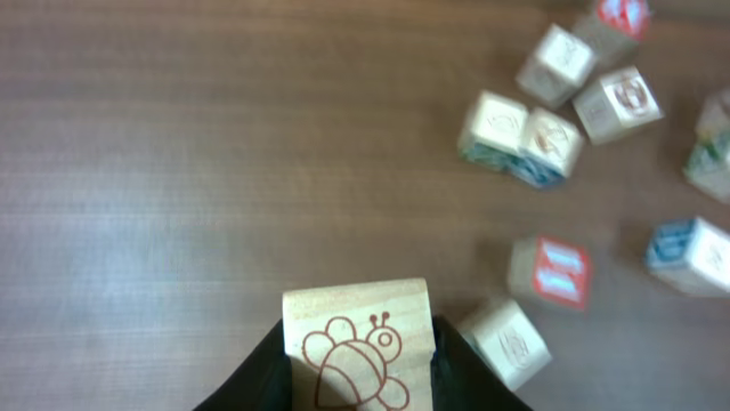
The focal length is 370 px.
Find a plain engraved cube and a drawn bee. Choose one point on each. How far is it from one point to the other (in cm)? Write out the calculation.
Plain engraved cube: pixel (559, 66), depth ~ 23.7 cm
Drawn bee: pixel (350, 360), depth ~ 6.9 cm
Gap in the image plane ~ 17.4 cm
Depth gap = 23.7 - 6.9 = 16.8 cm
Straight-line distance = sqrt(gap in the image plane**2 + depth gap**2) = sqrt(17.4**2 + 16.8**2) = 24.2 cm
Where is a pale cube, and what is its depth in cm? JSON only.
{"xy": [688, 255], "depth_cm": 21.5}
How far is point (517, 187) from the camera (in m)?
0.25
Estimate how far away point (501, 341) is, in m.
0.19
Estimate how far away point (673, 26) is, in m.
0.29
